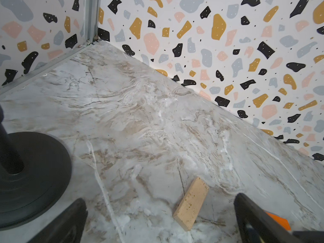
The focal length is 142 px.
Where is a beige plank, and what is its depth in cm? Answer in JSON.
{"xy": [191, 204], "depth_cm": 24.0}
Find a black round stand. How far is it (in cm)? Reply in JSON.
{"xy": [9, 181], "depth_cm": 16.4}
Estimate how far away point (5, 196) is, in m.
0.156
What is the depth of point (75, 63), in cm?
35.4
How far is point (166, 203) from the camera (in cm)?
23.9
